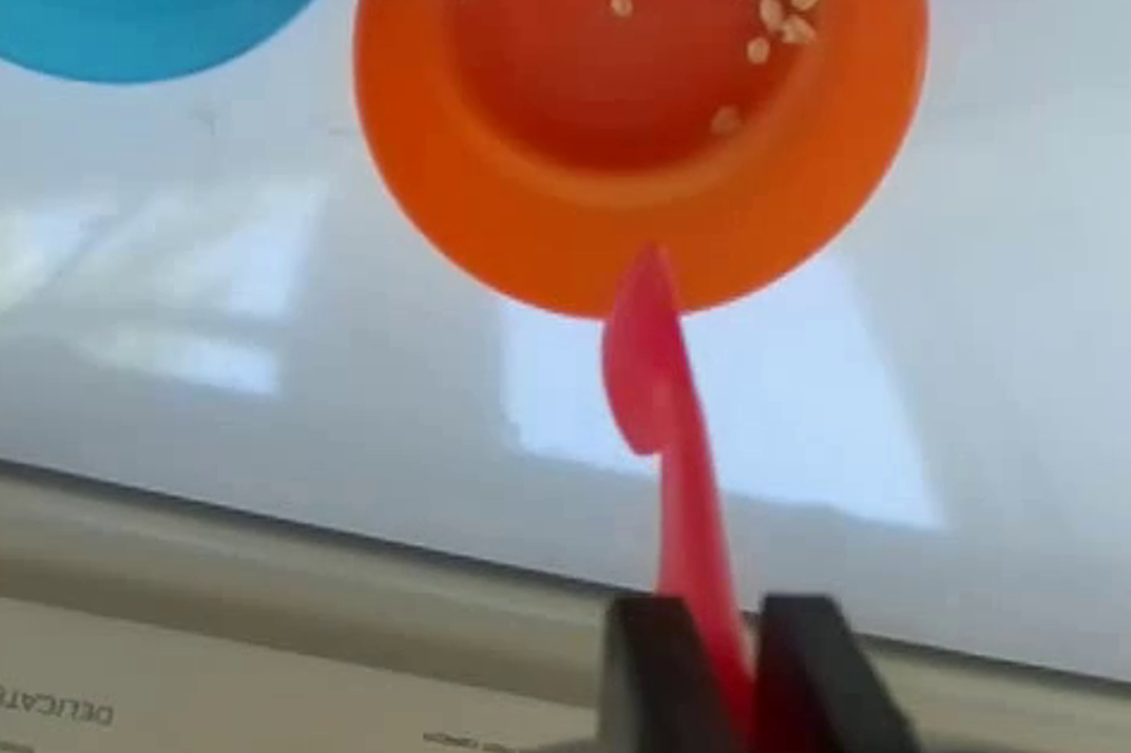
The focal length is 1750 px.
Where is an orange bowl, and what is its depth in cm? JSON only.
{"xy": [539, 99], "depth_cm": 41.7}
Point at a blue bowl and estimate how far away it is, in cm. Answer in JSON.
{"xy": [104, 27], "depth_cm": 39.0}
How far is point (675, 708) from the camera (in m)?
0.143
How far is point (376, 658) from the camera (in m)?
0.512
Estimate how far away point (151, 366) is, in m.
0.471
